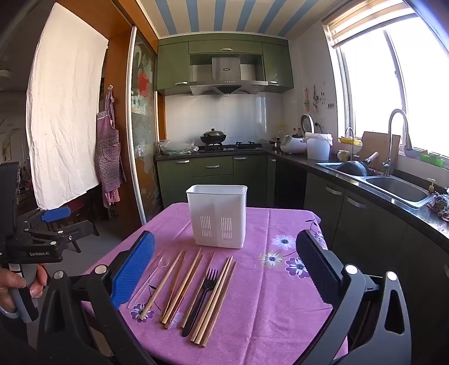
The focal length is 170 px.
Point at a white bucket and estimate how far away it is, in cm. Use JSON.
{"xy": [217, 208], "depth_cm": 40.1}
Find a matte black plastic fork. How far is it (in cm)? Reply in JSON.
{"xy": [209, 282], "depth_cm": 32.2}
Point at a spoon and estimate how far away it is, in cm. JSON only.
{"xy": [164, 261], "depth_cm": 38.4}
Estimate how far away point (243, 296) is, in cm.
28.2
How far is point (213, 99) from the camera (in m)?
2.198
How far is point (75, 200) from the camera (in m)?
1.358
